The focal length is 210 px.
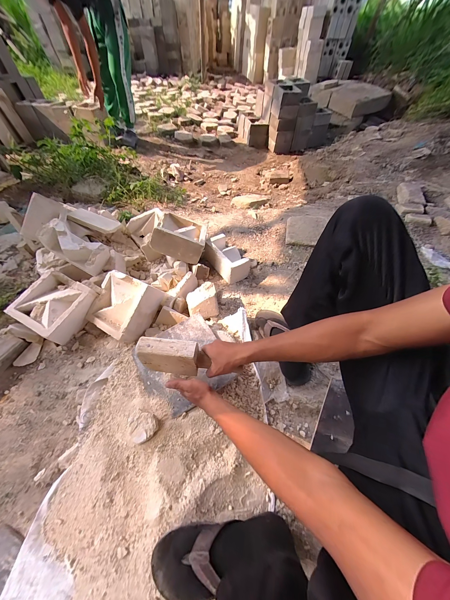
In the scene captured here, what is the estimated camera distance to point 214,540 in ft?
1.310

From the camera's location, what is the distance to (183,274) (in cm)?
87.5

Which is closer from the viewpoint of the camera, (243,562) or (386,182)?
(243,562)

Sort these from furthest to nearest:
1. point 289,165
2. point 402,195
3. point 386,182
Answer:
point 289,165
point 386,182
point 402,195

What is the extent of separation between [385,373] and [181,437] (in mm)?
465

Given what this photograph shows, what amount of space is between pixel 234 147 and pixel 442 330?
261.5 cm

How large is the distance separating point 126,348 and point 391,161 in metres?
2.081

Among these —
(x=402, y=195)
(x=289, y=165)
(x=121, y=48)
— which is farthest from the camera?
(x=289, y=165)

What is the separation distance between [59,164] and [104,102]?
1203mm

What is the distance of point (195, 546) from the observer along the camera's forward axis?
40.3 centimetres

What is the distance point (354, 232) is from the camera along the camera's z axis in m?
0.400

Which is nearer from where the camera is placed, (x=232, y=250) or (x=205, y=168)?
(x=232, y=250)

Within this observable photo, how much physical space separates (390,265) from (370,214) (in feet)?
0.330

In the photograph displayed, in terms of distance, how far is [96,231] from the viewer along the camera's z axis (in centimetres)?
97.6

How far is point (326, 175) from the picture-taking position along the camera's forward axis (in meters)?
1.609

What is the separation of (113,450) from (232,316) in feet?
1.660

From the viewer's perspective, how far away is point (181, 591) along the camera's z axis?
1.272 ft

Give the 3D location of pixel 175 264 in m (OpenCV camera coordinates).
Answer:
(-0.202, -0.144, 0.875)

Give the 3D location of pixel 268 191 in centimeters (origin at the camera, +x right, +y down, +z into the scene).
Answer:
(35.9, -90.1, 177.8)

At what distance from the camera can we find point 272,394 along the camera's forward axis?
63.3cm

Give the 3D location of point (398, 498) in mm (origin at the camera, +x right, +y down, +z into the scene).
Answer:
(204, 234, 251)

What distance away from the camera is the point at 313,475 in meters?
0.270

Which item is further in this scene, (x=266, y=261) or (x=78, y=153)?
(x=78, y=153)
